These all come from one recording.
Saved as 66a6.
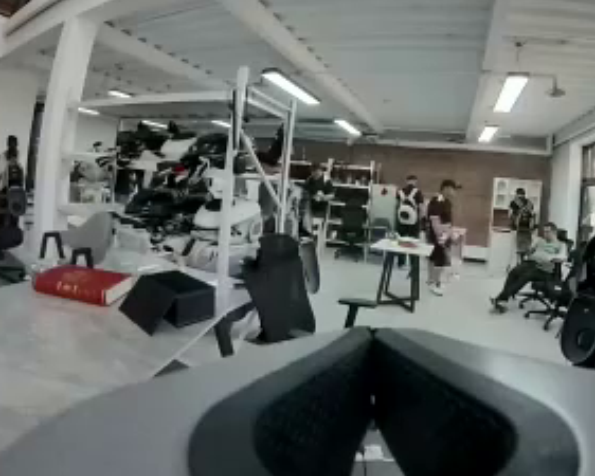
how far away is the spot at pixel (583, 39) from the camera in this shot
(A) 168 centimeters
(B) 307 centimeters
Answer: A
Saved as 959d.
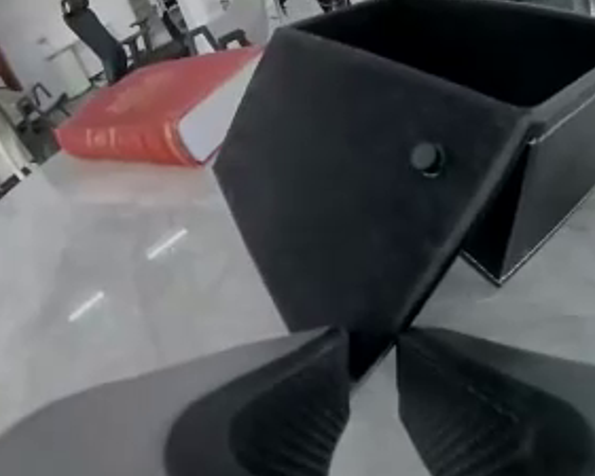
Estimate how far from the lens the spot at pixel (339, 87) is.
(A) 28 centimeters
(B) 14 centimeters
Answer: B
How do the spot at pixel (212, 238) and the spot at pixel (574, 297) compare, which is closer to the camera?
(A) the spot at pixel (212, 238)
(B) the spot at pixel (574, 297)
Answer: B
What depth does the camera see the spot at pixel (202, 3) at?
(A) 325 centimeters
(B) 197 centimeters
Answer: B
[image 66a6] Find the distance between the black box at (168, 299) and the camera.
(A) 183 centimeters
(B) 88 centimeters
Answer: B
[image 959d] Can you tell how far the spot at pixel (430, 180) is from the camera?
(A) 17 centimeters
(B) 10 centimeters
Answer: B
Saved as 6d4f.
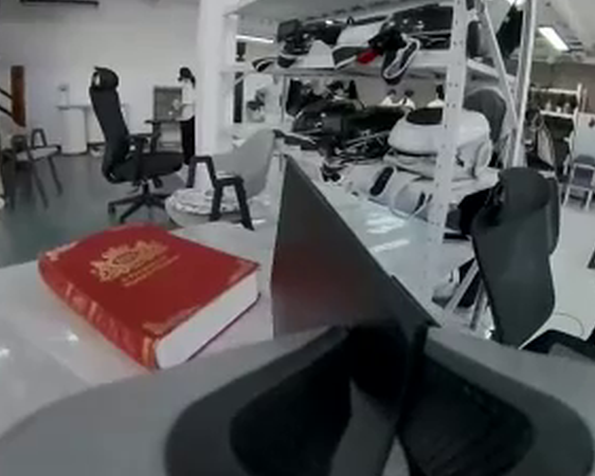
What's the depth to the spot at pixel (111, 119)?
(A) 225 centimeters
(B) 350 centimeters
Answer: A
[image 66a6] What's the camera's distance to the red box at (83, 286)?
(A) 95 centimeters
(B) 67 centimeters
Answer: A
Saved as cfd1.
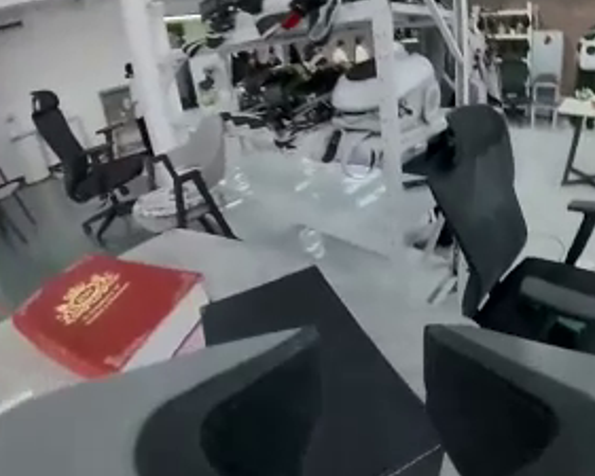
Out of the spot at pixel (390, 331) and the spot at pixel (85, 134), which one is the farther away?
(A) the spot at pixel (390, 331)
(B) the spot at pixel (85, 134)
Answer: B
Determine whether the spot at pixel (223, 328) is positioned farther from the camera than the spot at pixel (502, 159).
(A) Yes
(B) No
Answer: B
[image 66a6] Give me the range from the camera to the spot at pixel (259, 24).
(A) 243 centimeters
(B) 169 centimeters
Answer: A
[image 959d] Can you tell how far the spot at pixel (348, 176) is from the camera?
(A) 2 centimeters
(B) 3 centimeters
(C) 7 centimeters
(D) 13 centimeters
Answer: D
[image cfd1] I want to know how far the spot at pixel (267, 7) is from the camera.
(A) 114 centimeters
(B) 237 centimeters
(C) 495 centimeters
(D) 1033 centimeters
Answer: A
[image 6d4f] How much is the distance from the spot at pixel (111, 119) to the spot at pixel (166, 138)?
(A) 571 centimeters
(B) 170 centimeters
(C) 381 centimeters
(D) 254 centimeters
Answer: C
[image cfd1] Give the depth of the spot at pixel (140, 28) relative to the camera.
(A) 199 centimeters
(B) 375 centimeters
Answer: A
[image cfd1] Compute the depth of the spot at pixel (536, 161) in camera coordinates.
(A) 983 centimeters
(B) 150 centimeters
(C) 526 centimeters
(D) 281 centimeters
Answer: D
